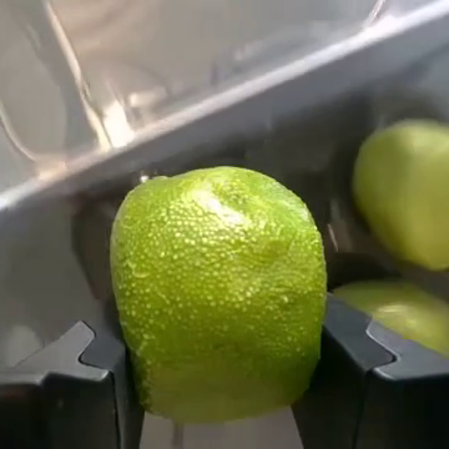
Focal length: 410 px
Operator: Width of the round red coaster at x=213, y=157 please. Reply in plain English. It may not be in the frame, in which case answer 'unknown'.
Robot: unknown
